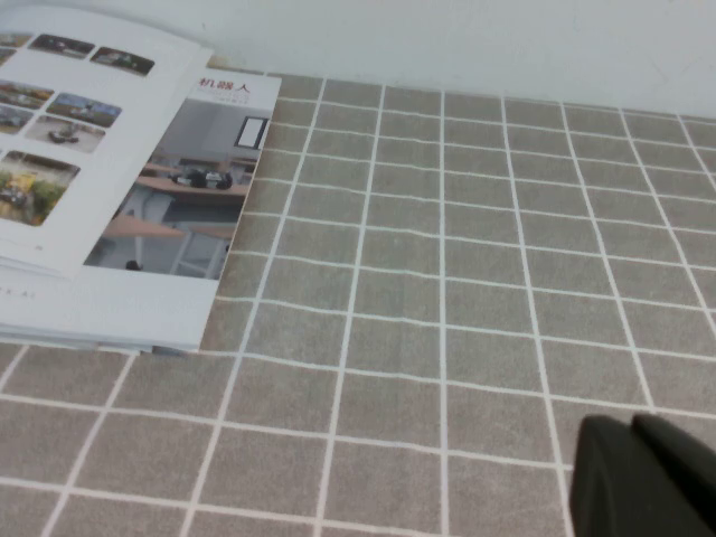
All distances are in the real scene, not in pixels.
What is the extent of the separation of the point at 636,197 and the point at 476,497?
0.275 m

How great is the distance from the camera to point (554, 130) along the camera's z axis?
0.523 m

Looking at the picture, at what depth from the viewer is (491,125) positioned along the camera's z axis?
51.8cm

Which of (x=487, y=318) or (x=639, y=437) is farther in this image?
(x=487, y=318)

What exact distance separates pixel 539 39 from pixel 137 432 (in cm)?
42.1

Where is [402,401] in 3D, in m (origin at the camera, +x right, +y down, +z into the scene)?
(0.021, 0.053, 0.305)

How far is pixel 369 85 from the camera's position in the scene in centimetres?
55.4

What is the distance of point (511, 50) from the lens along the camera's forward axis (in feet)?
1.757

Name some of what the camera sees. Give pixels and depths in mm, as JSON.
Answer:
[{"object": "page", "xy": [67, 124], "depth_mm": 420}]

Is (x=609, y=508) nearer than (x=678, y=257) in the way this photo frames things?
Yes

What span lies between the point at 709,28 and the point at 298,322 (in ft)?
1.331

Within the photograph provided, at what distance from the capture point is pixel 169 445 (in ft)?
0.909

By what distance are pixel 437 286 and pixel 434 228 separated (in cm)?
5.5

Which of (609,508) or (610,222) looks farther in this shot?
(610,222)

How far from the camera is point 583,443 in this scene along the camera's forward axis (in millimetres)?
114

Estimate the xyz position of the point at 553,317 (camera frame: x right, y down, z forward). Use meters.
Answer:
(0.104, 0.018, 0.358)

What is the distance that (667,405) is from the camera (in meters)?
0.321

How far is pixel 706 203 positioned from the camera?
46.7 centimetres
